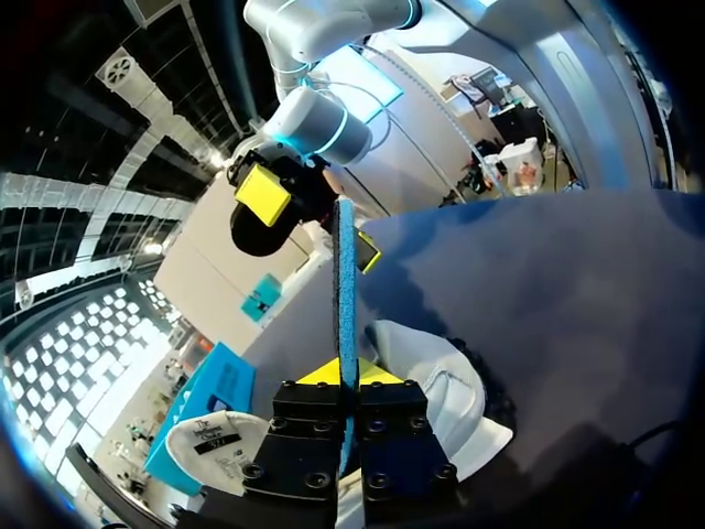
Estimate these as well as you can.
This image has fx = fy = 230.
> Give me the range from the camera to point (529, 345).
0.14 m.
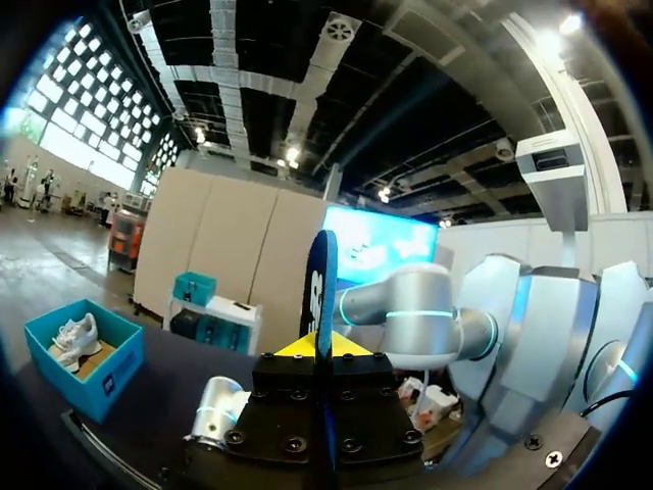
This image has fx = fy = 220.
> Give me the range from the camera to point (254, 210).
2.09 m.
